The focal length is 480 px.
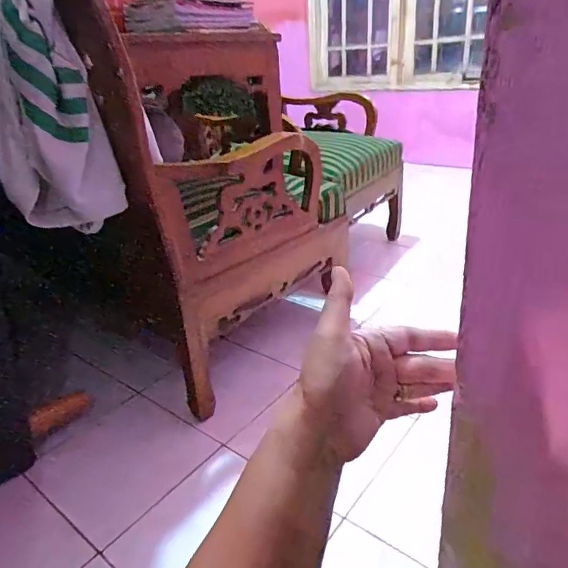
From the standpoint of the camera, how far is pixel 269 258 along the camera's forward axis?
1.10 metres

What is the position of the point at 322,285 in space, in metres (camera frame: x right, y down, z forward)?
(0.102, 0.004, 1.266)

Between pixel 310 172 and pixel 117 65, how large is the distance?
0.50 meters

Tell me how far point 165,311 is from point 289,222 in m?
0.36

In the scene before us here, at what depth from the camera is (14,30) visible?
26.93 inches

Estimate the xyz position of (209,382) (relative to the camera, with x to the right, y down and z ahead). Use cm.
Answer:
(-16.7, 22.1, 108.1)

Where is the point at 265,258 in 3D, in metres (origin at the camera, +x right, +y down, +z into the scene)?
(-0.042, -0.059, 1.084)

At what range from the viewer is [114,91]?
2.574ft

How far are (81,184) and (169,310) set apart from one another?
0.32 meters

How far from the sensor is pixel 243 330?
110.6 centimetres

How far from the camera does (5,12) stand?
67.8 cm

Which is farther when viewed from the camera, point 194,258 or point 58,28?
point 194,258

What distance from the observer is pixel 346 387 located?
325 mm

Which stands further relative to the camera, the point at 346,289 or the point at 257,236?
the point at 257,236

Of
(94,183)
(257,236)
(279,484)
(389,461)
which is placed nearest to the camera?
(279,484)

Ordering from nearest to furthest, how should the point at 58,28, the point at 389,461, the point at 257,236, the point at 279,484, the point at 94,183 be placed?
the point at 279,484
the point at 58,28
the point at 94,183
the point at 389,461
the point at 257,236

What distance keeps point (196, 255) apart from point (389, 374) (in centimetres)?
62.8

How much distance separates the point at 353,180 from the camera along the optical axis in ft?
4.91

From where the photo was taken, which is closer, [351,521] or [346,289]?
[346,289]

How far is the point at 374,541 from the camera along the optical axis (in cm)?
81.5

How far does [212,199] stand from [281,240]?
23.1cm

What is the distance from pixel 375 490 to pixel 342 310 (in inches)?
27.18

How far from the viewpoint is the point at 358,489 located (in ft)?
2.90
